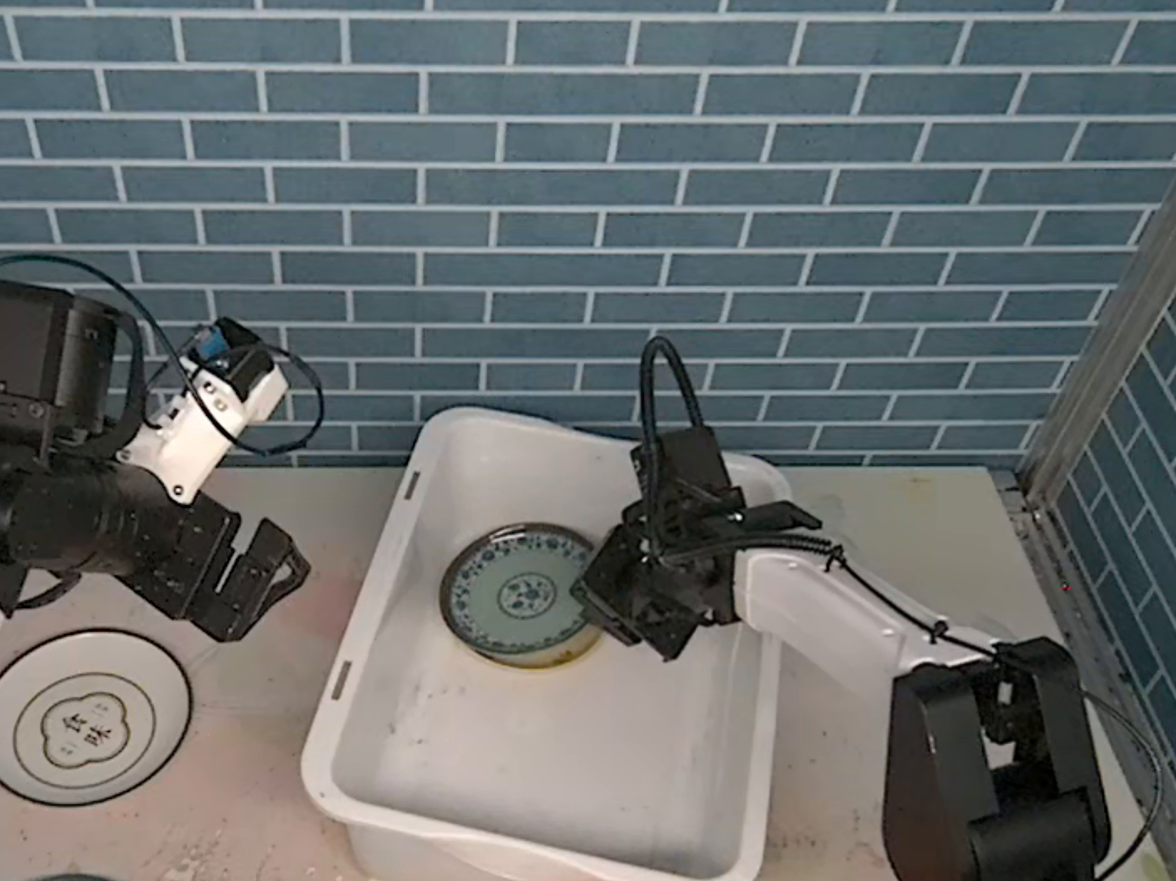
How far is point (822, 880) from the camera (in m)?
0.968
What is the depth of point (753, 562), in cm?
76.4
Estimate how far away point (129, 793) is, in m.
0.974
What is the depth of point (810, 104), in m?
0.974
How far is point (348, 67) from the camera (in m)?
0.948
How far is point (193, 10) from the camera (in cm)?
91.1
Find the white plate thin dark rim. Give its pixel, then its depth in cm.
(89, 714), 104.8 cm
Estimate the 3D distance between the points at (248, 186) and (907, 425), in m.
0.687
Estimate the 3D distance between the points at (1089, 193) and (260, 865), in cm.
88.5
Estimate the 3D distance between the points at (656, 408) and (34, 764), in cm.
58.0
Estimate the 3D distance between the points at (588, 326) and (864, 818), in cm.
49.2
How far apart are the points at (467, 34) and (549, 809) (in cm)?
60.5
